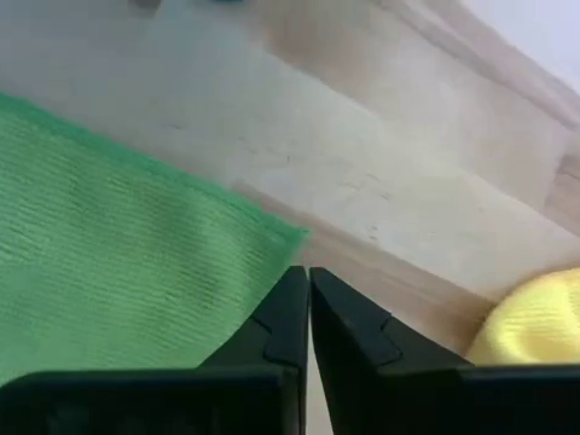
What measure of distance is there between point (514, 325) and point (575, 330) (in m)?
0.030

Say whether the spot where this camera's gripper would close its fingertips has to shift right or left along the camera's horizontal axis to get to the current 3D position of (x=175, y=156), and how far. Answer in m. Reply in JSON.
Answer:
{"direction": "left", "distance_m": 0.046}

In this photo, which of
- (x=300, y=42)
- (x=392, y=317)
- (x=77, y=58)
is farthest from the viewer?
(x=300, y=42)

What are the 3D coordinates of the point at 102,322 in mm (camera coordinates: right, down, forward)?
(-61, 34, 126)

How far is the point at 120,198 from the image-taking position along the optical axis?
125 mm

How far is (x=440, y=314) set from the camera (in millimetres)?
168

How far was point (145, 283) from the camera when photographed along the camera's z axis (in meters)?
0.129

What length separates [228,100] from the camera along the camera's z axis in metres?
0.134

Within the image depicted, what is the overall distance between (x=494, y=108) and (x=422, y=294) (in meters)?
0.085

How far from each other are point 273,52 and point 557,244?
0.156 metres

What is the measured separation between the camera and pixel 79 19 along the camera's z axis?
11.8 cm

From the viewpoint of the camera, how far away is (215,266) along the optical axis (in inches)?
5.37

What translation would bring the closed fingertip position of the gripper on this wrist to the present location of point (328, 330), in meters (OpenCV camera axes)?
(0.001, 0.007, -0.023)

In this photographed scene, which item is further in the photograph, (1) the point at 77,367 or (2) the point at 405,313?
(2) the point at 405,313

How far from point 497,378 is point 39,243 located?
12.7 centimetres

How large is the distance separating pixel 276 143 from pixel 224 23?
44 millimetres

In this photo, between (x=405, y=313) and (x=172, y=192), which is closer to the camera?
(x=172, y=192)

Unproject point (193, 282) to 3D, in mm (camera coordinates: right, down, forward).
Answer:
(-33, 22, 135)

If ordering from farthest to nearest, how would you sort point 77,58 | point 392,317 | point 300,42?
point 300,42, point 77,58, point 392,317

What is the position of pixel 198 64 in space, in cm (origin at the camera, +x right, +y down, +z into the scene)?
(-3.1, -5.1, 13.0)

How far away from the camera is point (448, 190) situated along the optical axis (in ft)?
0.541

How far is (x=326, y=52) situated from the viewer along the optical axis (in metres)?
0.144

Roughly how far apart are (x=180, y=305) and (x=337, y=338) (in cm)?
7.1

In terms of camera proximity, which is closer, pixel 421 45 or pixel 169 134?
pixel 169 134

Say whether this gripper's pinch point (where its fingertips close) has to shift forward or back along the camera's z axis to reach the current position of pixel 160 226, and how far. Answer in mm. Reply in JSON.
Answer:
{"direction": "forward", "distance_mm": 20}

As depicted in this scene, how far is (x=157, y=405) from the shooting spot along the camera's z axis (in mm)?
34

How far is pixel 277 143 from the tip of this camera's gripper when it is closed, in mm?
56
